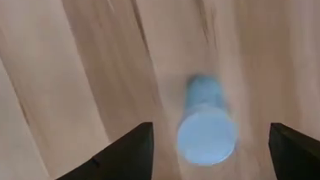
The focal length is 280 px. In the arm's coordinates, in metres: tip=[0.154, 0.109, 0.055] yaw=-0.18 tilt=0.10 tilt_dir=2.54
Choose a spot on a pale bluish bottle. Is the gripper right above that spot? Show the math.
Pale bluish bottle: at (205, 132)
Going straight down, the gripper lands at: (216, 121)
Error right in the picture ≈ -0.005 m
Error up in the picture ≈ -0.005 m
Picture right, in the arm's axes = (cos(yaw), sin(yaw)) = (cos(-0.18), sin(-0.18)) = (0.984, -0.179)
Picture up, in the arm's axes = (-sin(yaw), cos(yaw)) = (0.179, 0.984)
Move = error right × picture right + error up × picture up = -0.005 × (0.984, -0.179) + (-0.005) × (0.179, 0.984) = (-0.006, -0.004) m
Target = tip + move = (0.154, 0.109) + (-0.006, -0.004) = (0.148, 0.105) m
Length of the move = √((-0.006)² + (-0.004)²) = 0.007 m
Lined up (within 0.02 m)? 0.007 < 0.02, so yes
